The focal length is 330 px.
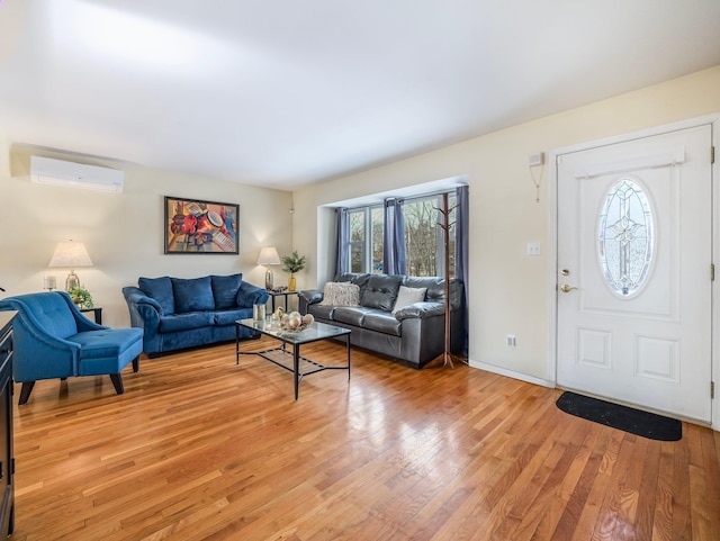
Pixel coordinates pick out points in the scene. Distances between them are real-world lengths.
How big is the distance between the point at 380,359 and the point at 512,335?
1.47 meters

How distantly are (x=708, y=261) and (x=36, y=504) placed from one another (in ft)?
13.8

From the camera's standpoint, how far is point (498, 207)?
3398mm

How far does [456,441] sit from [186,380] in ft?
8.26

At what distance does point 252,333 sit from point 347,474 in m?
3.21

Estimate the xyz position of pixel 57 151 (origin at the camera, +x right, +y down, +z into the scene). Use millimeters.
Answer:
(-3600, -1421, 3980)

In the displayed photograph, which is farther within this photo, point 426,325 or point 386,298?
point 386,298

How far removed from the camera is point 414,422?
2416 millimetres

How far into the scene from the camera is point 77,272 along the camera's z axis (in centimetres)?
421

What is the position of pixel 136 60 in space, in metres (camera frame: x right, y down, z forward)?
(-1.45, -1.37, 2.17)

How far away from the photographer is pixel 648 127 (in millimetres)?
2531

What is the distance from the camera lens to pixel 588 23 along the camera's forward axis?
1854 mm

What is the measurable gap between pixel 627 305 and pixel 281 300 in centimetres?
488

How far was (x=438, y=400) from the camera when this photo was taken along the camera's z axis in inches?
110

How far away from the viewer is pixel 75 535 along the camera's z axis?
1412 mm

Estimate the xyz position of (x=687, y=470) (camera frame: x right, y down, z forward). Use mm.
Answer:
(1826, 1115, 1859)

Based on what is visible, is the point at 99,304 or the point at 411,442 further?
the point at 99,304

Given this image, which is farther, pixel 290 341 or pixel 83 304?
pixel 83 304

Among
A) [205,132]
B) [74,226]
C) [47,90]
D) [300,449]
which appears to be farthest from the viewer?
[74,226]

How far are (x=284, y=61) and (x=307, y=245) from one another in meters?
3.96

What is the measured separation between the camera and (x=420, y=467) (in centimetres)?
189

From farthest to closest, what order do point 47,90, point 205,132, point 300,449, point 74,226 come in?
point 74,226
point 205,132
point 47,90
point 300,449

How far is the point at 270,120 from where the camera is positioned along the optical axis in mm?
3131
